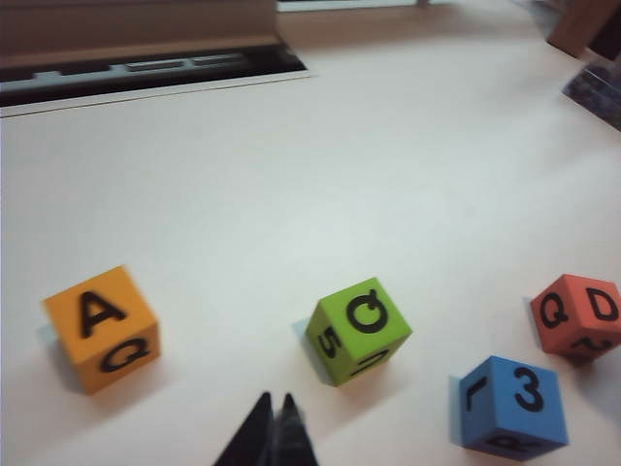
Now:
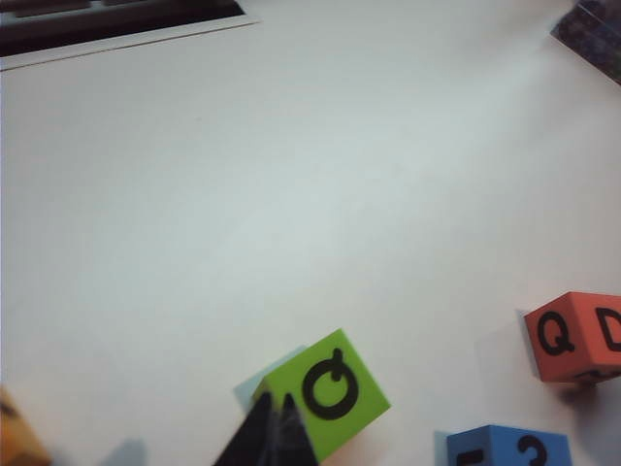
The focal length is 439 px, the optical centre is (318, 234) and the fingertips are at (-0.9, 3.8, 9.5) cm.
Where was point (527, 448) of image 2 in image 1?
[522, 376]
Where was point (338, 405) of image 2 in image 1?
[372, 324]
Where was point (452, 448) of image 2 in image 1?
[463, 386]
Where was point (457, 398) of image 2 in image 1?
[469, 354]
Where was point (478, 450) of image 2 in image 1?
[483, 379]
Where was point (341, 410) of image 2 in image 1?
[375, 328]
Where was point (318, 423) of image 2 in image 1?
[358, 334]
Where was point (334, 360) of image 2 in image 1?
[370, 296]
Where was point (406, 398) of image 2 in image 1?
[426, 346]
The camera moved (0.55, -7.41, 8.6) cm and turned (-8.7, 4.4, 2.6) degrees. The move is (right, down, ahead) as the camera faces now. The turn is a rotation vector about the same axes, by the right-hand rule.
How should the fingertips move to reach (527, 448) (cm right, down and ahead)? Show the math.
Match in image 1: (522, 376)
Lens distortion: small
With the camera's turn undone = (522, 376) rotated by (8.7, -4.4, -2.6) degrees = (481, 294)
Disparity in y = 294 − 448 = -154 px
Pixels from centre = 294 − 234 = 60 px
Depth = (focal length × move down − pixels from centre × move ahead) / disparity = (439 × (-7.41) − 60 × 8.6) / (-154) = (-3252.99 − 516) / (-154) = -3768.99 / (-154) = 24.5 cm
Right of the camera ≈ 11.5 cm
Down from the camera ≈ 11.9 cm
From the fingertips = (right, down, depth) − fingertips = (11.5, 11.9, 24.5) − (-0.9, 3.8, 9.5) = (12.4, 8.1, 15.0) cm
If I closed now, would that point be between the fingertips? no
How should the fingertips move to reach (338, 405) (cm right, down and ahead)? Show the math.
Match in image 1: (372, 324)
Lens distortion: small
With the camera's turn undone = (372, 324) rotated by (8.7, -4.4, -2.6) degrees = (340, 254)
Disparity in y = 254 − 405 = -151 px
Pixels from centre = 254 − 234 = 20 px
Depth = (focal length × move down − pixels from centre × move ahead) / disparity = (439 × (-7.41) − 20 × 8.6) / (-151) = (-3252.99 − 172) / (-151) = -3424.99 / (-151) = 22.7 cm
Right of the camera = (x − centre x) × depth / focal length = (338 − 318) × 22.7 / 439 = 1.0 cm
Down from the camera = (y − centre y) × depth / focal length = (405 − 234) × 22.7 / 439 = 8.8 cm
From the fingertips = (right, down, depth) − fingertips = (1.0, 8.8, 22.7) − (-0.9, 3.8, 9.5) = (1.9, 5.0, 13.2) cm
If I closed now, would that point be between the fingertips? no
